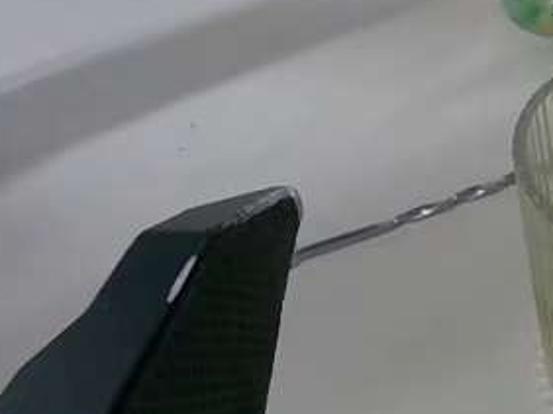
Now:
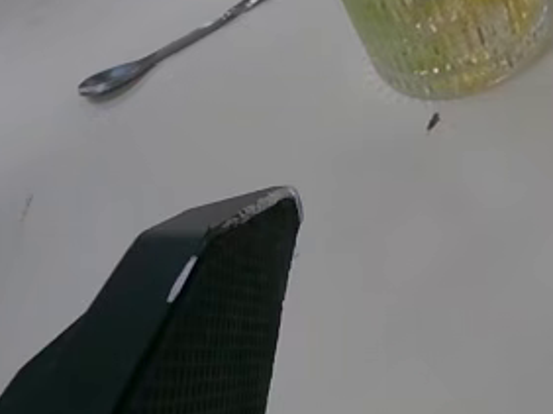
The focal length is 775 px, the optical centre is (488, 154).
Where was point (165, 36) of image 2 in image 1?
[321, 225]
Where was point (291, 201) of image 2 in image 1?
on the gripper
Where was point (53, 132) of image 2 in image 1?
hidden
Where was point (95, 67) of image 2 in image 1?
hidden
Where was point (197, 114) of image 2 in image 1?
[336, 356]
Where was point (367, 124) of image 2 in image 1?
out of view
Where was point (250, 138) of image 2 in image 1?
out of view
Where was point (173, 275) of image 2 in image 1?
on the gripper
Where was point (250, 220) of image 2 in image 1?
on the gripper
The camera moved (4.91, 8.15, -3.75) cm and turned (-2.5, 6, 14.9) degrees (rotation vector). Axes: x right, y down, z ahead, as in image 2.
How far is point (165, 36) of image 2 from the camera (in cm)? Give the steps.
In image 1: (321, 225)
Lens distortion: small
Without the rotation = (321, 225) rotated by (2.5, -6, -14.9) degrees = (256, 245)
Parallax in y = 245 − 36 = 209 px
Pixels from centre = 245 − 154 = 91 px
Depth = (focal length × move down − pixels from centre × move ahead) ÷ parallax = (775 × 8.15 − 91 × (-3.75)) ÷ 209 = (6316.25 − (-341.25)) ÷ 209 = 6657.5 ÷ 209 = 31.9 cm
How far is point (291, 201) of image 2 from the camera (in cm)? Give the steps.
In image 1: it moves with the camera, so can't triangulate
Estimated depth ≈ 10.2 cm
